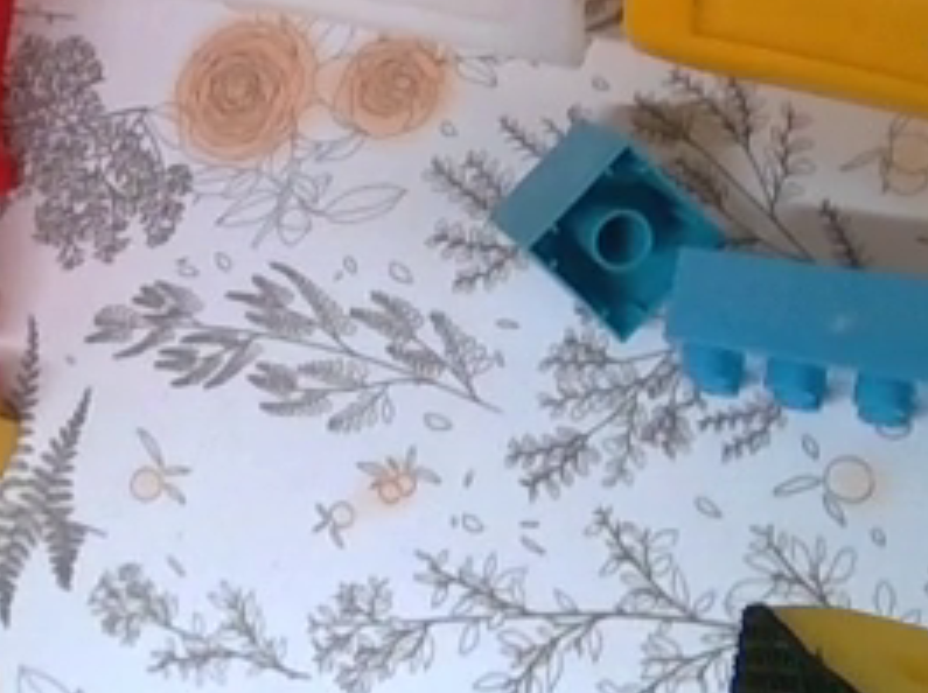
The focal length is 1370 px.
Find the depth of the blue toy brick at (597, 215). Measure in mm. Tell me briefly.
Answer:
285 mm from the camera.
